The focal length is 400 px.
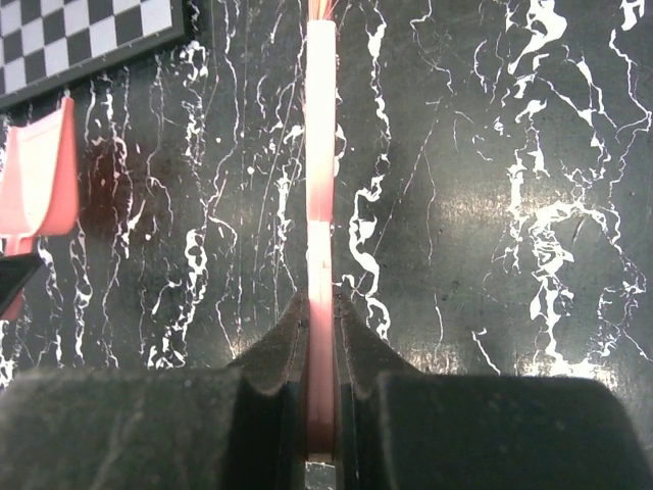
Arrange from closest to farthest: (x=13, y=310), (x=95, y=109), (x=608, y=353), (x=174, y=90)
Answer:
(x=608, y=353), (x=13, y=310), (x=174, y=90), (x=95, y=109)

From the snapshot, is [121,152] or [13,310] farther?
[121,152]

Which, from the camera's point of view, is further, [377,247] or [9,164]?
[9,164]

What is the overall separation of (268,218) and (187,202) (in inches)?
3.71

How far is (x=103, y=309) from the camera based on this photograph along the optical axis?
0.433 meters

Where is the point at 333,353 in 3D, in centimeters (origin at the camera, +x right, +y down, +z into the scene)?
(0.2, 2.8, 10.7)

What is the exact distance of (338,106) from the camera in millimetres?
343

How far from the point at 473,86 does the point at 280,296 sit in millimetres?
233

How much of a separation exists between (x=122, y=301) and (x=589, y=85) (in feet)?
1.506

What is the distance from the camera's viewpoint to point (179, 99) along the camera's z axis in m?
0.405

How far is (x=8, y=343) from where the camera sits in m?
0.487

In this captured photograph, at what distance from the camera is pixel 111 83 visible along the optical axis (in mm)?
439

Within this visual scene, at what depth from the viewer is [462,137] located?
0.305 m

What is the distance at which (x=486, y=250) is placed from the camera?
297mm

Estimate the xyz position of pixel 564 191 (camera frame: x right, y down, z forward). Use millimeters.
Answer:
(167, -41, 280)

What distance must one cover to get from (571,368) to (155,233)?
384 millimetres

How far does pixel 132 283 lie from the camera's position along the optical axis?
0.419 metres

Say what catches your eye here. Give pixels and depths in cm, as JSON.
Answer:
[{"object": "brush", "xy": [320, 204], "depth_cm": 14.1}, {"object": "dustpan", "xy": [39, 179], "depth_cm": 38.8}]
